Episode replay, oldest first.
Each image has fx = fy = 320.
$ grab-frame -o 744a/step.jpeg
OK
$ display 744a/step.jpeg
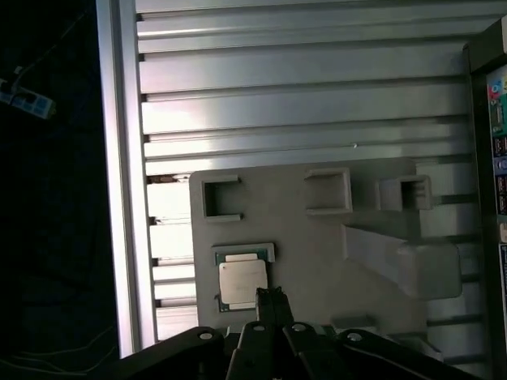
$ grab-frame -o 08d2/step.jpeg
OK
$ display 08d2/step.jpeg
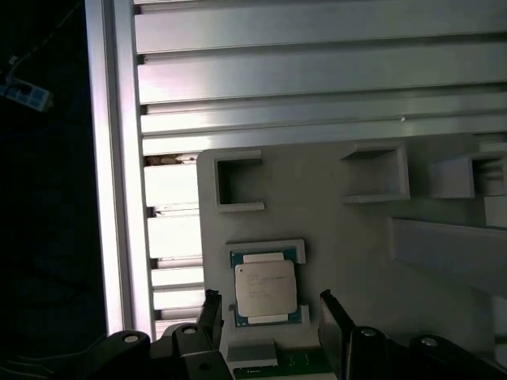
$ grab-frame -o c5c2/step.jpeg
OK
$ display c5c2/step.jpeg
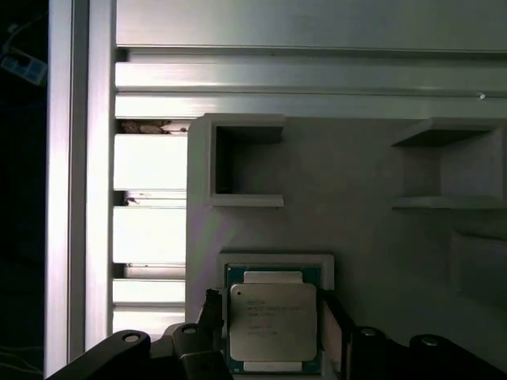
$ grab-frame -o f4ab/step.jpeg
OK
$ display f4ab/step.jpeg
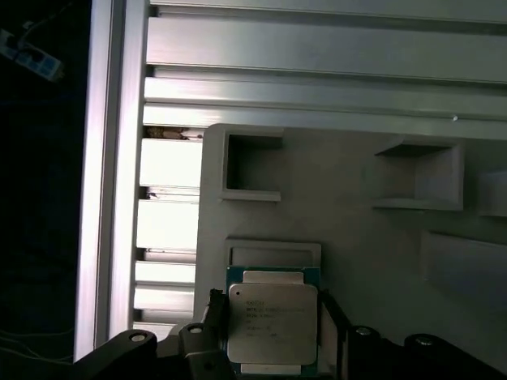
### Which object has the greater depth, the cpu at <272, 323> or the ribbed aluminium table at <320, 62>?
Measured from the camera, the farther of the cpu at <272, 323> and the ribbed aluminium table at <320, 62> is the ribbed aluminium table.

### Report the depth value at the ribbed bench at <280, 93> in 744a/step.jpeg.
From where the picture was taken, the ribbed bench at <280, 93> in 744a/step.jpeg is about 31.4 cm away.

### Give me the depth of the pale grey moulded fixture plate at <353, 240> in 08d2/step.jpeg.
Judging by eye, the pale grey moulded fixture plate at <353, 240> in 08d2/step.jpeg is 24.1 cm from the camera.

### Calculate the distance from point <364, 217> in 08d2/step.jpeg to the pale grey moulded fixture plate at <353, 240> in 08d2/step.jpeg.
Going straight from point <364, 217> in 08d2/step.jpeg to the pale grey moulded fixture plate at <353, 240> in 08d2/step.jpeg covers 1.9 cm.

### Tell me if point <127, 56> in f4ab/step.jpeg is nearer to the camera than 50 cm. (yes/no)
yes

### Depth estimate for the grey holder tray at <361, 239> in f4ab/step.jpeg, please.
The distance from the camera to the grey holder tray at <361, 239> in f4ab/step.jpeg is 20.0 cm.

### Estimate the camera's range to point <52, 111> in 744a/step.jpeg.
The image puts point <52, 111> in 744a/step.jpeg at a depth of 114.0 cm.

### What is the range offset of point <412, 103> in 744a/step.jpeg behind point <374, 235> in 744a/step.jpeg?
Seen from the camera, point <412, 103> in 744a/step.jpeg lies further off than point <374, 235> in 744a/step.jpeg by about 8.6 cm.

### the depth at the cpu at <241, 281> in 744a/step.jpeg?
The image puts the cpu at <241, 281> in 744a/step.jpeg at a depth of 28.6 cm.

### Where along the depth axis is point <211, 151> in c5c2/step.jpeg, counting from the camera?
The estimated depth of point <211, 151> in c5c2/step.jpeg from the camera is 13.1 cm.

